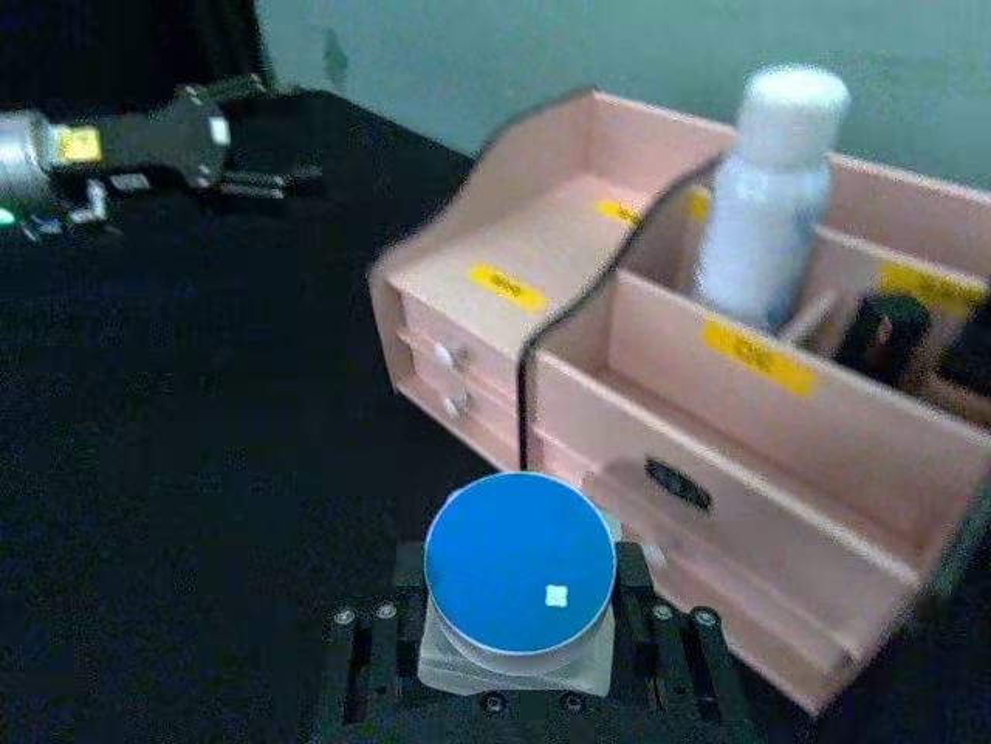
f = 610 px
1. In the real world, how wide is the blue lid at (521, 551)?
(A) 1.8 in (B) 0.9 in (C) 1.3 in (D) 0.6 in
A
